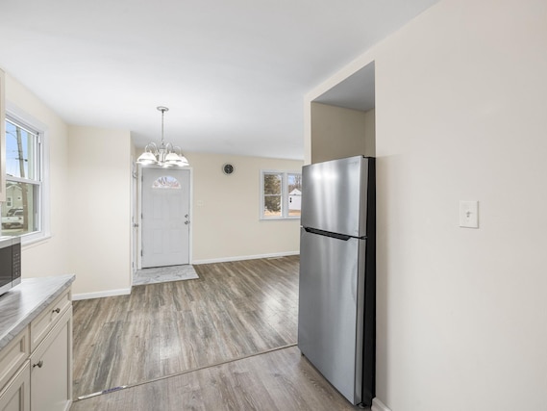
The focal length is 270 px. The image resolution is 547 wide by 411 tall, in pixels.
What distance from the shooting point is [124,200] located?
12.1 feet

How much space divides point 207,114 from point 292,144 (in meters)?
1.99

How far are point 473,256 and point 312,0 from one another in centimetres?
142

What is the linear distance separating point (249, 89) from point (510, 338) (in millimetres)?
2334

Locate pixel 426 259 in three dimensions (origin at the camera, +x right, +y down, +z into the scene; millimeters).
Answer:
(802, 282, 1392)

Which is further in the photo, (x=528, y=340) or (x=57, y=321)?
(x=57, y=321)

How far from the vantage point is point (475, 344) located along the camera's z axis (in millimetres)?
1178

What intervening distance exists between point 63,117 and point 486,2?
395cm

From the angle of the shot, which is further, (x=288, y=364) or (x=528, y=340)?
(x=288, y=364)

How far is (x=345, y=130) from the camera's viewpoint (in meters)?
2.58

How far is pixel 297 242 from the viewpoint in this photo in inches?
256

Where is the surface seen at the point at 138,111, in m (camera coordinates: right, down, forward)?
(-1.46, -1.02, 2.91)

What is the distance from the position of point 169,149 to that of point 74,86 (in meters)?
2.49

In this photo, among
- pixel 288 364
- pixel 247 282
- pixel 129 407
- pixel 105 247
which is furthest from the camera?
pixel 247 282

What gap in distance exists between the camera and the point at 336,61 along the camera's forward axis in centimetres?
188

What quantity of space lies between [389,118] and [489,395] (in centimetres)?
144

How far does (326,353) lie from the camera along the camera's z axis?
1927mm

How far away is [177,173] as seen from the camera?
5.36 m

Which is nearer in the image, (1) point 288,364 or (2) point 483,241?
(2) point 483,241

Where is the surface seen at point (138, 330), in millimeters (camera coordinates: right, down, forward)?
(-1369, 1272, 2741)

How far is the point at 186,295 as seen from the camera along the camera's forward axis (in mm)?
3751

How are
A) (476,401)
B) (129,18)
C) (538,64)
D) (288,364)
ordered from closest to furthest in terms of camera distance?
(538,64)
(476,401)
(129,18)
(288,364)

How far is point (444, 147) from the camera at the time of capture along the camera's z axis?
4.26ft
